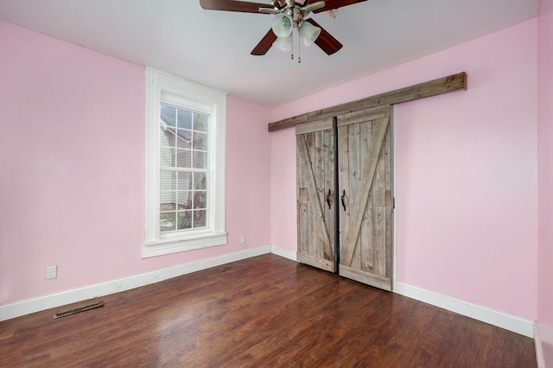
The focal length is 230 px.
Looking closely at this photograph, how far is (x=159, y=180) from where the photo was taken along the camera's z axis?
3.13 m

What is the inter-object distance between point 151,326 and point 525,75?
4063 mm

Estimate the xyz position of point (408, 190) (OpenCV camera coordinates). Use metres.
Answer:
(1.58, 0.08, 2.79)

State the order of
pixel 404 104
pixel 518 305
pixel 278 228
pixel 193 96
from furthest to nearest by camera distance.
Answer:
pixel 278 228 → pixel 193 96 → pixel 404 104 → pixel 518 305

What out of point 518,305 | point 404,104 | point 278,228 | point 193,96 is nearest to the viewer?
point 518,305

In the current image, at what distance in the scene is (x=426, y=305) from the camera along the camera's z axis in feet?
8.39

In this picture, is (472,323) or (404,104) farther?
(404,104)

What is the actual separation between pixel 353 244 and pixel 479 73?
2.31 m

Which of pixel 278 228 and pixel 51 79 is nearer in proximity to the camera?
pixel 51 79

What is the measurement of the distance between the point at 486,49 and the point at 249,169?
3363mm

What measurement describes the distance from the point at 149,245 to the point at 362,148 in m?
3.08

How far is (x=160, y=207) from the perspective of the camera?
126 inches

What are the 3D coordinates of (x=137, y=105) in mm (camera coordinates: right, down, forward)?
(-1761, -993, 2961)

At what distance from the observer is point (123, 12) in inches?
80.2

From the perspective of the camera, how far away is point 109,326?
2.14m

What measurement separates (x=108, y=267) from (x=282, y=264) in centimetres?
238

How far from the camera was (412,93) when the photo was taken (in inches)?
105

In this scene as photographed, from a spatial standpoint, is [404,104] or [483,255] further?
[404,104]

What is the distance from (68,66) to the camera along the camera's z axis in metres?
2.50

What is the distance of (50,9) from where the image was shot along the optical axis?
200cm

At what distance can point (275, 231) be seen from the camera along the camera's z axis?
446 centimetres

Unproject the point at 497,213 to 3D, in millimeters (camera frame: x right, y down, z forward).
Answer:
(2099, 283, 2217)

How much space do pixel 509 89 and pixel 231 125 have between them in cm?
343
